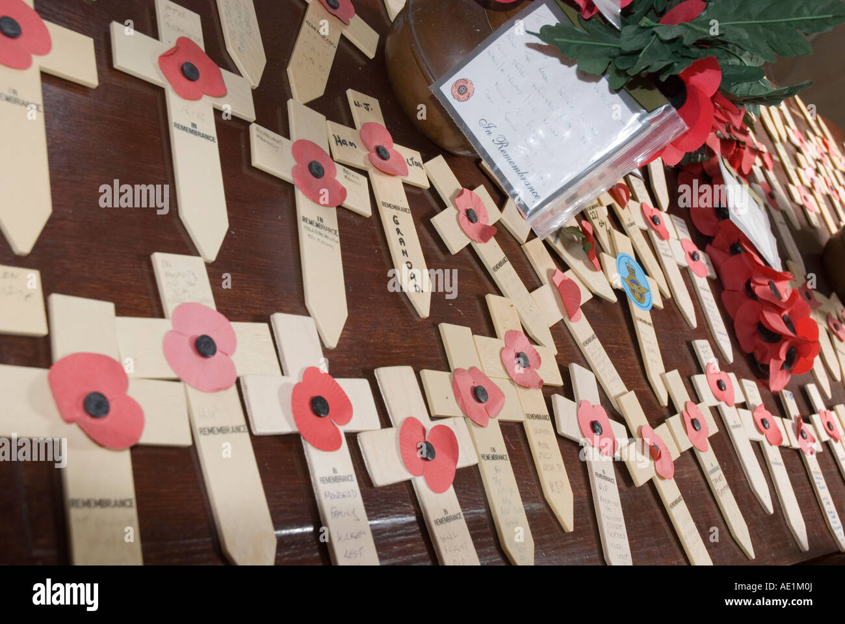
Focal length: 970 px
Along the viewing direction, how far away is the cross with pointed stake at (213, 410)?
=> about 436 mm
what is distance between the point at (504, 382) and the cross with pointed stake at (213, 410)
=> about 200 mm
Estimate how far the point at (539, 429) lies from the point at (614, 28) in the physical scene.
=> about 244 mm
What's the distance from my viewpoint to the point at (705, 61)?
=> about 573 mm
